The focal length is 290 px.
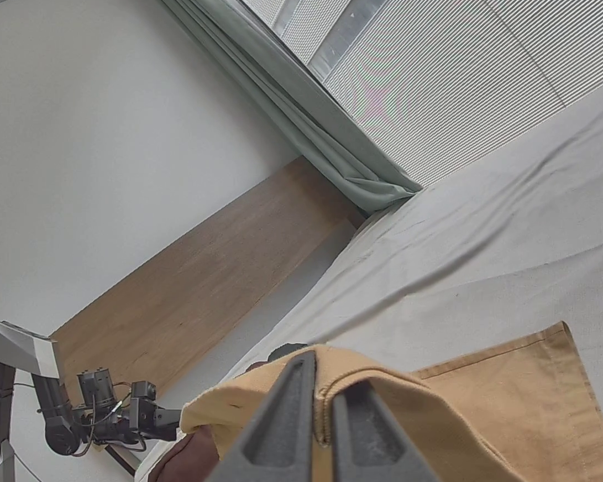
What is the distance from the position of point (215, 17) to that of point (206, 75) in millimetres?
307

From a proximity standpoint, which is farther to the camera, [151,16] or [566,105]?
[151,16]

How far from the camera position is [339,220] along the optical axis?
1.395 m

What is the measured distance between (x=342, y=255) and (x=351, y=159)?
0.430m

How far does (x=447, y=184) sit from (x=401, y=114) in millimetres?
368

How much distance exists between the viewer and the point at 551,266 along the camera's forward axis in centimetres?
30.3

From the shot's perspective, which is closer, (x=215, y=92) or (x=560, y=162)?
(x=560, y=162)

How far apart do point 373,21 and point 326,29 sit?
241 millimetres

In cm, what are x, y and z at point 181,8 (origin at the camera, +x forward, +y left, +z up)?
(125.5, 71.7, 130.0)

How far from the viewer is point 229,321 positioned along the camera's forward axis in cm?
104.7

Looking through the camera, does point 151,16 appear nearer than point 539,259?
No

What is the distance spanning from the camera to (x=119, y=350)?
33.98 inches

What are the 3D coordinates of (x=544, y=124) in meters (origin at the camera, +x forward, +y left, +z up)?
(0.652, -0.741, 0.337)

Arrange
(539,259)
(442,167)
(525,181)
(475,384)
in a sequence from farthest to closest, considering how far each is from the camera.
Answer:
(442,167), (525,181), (539,259), (475,384)

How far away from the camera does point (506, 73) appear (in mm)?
727

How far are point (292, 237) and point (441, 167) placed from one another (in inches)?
28.06

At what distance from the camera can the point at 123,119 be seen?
1.107 meters

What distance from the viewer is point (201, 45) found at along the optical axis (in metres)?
1.378

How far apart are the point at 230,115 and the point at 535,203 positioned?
1.336m

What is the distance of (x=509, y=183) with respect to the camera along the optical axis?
575 mm

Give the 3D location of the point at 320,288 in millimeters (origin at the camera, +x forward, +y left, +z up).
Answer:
(1033, -66, -172)

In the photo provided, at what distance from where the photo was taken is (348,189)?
50.47 inches

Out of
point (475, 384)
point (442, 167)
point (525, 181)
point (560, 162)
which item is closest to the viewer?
point (475, 384)
